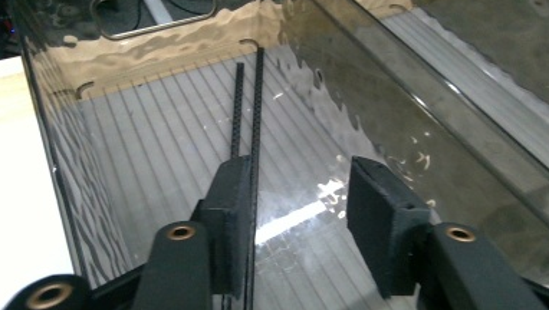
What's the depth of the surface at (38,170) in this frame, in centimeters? ~19.4 centimeters
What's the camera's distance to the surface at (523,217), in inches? ~4.8 inches
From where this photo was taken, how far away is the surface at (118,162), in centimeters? ~19.9 centimeters
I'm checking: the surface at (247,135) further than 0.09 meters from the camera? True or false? true
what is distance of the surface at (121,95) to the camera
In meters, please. ~0.229 meters
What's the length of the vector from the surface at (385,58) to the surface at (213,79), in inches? ~5.1 inches
